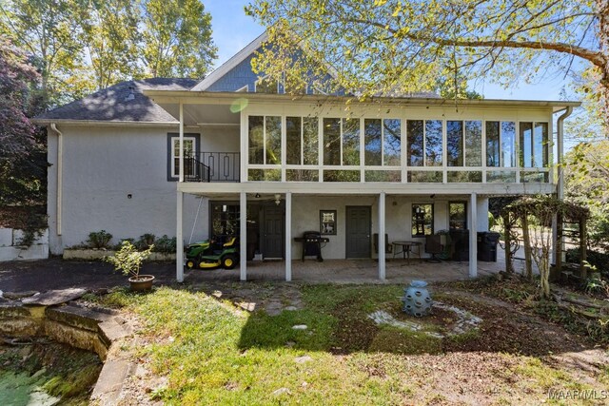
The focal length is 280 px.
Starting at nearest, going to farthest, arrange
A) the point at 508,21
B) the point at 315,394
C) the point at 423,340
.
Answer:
the point at 315,394, the point at 423,340, the point at 508,21

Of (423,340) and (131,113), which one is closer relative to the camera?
(423,340)

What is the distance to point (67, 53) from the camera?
18.8 m

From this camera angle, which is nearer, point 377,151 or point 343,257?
point 377,151

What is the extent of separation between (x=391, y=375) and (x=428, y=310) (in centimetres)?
218

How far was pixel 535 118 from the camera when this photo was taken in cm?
839

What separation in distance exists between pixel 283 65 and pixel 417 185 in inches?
193

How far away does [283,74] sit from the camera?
819cm

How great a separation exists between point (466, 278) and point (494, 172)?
3286 millimetres

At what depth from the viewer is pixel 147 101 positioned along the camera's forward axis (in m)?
12.4

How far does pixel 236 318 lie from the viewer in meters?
4.96

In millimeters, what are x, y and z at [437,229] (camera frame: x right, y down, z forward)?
(5378, 1079, 11297)

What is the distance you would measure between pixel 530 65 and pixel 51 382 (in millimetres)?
10634

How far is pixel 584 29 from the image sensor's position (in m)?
4.91

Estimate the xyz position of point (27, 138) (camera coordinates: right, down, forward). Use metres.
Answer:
(-10.66, -2.49, 10.72)

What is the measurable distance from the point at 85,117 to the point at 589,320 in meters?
15.6

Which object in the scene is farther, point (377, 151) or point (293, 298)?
point (377, 151)

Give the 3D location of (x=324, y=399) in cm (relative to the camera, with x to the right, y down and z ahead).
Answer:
(21, 202, 286)

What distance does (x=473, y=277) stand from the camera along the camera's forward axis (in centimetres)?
795

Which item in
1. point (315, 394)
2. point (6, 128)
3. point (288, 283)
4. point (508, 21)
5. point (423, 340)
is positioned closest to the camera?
point (315, 394)

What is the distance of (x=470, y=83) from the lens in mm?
6262

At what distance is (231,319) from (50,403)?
247 cm

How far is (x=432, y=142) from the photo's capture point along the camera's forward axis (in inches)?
328
